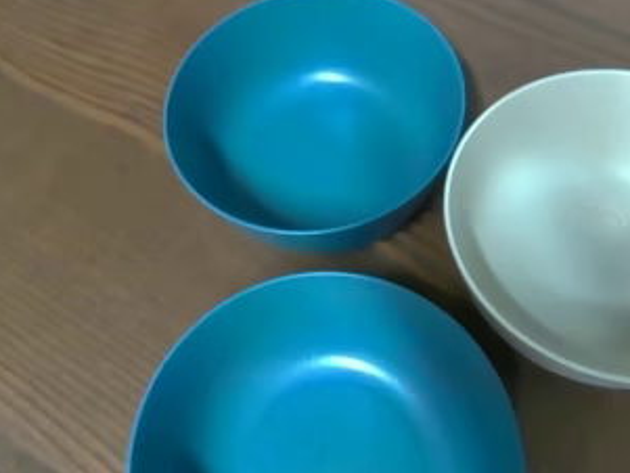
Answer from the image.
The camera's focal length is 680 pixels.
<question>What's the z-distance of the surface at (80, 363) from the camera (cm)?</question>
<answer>39.0 centimeters.</answer>
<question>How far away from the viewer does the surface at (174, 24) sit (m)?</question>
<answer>0.499 meters.</answer>
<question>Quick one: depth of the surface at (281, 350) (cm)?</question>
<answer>35.8 centimeters.</answer>
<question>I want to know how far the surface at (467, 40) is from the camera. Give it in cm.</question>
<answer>46.1 centimeters.</answer>
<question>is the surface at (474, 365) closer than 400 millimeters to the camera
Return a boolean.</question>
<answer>True</answer>
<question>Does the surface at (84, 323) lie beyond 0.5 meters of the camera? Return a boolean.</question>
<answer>False</answer>
